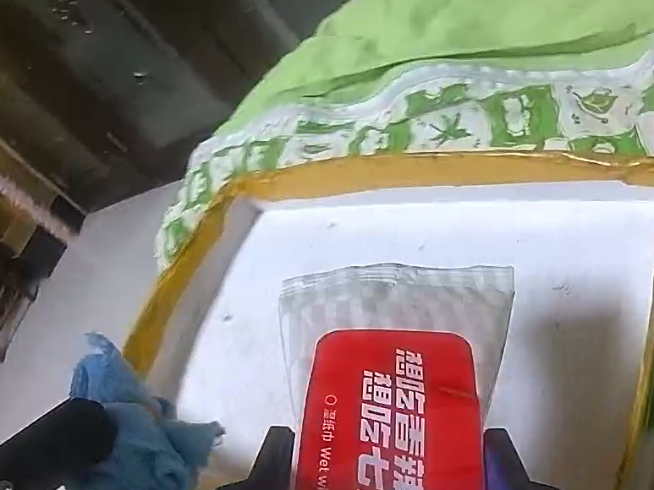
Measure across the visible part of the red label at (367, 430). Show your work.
Real span ≈ 4.0 cm
Edges: (300, 425), (480, 440)
Apparent span = √((480 - 300)² + (440 - 425)²) = 181 px
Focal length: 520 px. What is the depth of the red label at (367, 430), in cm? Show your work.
Distance from the camera = focal length · real span / apparent span = 520 · 4.0 / 181 = 11.5 cm
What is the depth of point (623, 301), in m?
0.205
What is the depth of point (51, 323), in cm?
193.9
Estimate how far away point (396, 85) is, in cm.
31.7
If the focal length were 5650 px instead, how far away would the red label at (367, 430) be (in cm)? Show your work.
Distance from the camera = focal length · real span / apparent span = 5650 · 4.0 / 181 = 124.9 cm
